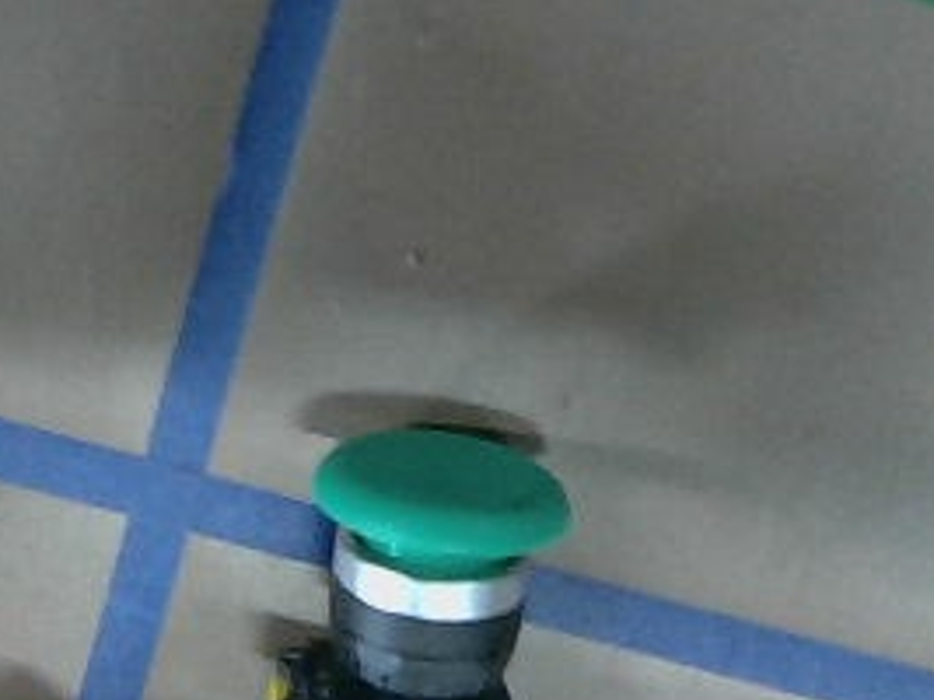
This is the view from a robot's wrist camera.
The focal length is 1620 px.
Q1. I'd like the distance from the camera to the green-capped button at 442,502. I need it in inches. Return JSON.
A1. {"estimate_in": 9.1}

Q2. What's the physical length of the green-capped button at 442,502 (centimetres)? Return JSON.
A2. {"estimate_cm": 3.6}

